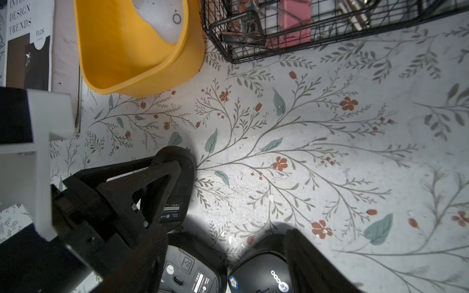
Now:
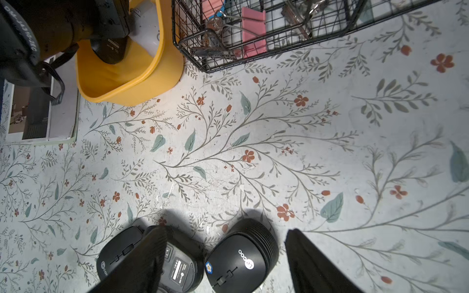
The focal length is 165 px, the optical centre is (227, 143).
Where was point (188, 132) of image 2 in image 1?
[209, 132]
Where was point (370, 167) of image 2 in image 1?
[430, 187]
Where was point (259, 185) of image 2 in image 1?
[292, 197]
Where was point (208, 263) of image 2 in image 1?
[233, 278]
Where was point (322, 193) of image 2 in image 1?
[368, 211]
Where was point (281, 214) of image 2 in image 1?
[316, 230]
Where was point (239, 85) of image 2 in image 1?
[271, 80]
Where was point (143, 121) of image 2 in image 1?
[156, 116]
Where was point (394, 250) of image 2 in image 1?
[449, 281]
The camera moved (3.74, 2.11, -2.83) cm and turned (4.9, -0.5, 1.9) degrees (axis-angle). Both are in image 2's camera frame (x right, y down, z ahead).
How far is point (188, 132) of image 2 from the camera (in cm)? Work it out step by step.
Same point in image 1: (209, 132)
Lens distortion: small
With the camera's turn undone = (209, 132) rotated by (-4.9, 0.5, -1.9) degrees = (210, 147)
Disparity in x = 210 - 188 = 22 px
Pixels from centre = 210 - 227 = -17 px
Depth = (focal length * move right - pixels from centre * move ahead) / disparity = (165 * 3.74 - (-17) * (-2.83)) / 22 = (617.1 - 48.11) / 22 = 568.99 / 22 = 25.9 cm
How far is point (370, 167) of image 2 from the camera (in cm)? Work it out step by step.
Same point in image 1: (430, 187)
Lens distortion: small
With the camera's turn undone = (430, 187) rotated by (-4.9, 0.5, -1.9) degrees = (441, 196)
Disparity in x = 441 - 370 = 71 px
Pixels from centre = 441 - 227 = 214 px
Depth = (focal length * move right - pixels from centre * move ahead) / disparity = (165 * 3.74 - 214 * (-2.83)) / 71 = (617.1 - (-605.62)) / 71 = 1222.72 / 71 = 17.2 cm
